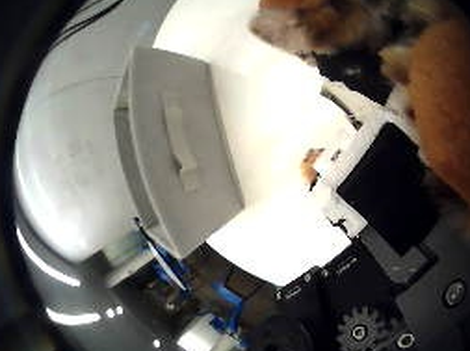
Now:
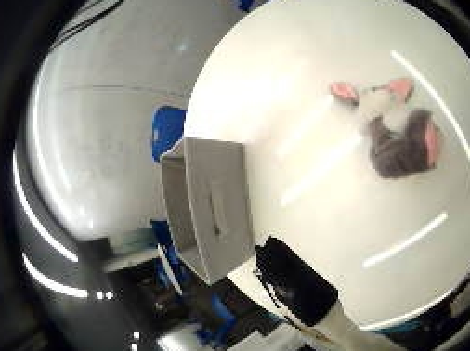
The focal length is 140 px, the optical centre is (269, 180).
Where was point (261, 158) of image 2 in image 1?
[232, 66]
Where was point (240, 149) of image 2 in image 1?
[204, 67]
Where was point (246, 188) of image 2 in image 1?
[216, 112]
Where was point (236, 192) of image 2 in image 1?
[203, 113]
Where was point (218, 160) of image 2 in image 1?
[173, 70]
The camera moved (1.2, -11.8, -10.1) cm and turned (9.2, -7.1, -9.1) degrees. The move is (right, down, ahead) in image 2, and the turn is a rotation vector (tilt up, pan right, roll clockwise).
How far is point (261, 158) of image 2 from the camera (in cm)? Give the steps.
Same point in image 1: (232, 66)
Lens distortion: too large to triangulate
Depth ~ 33.1 cm
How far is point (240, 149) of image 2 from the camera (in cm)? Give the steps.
Same point in image 1: (204, 67)
Lens distortion: too large to triangulate
Depth ~ 35.0 cm
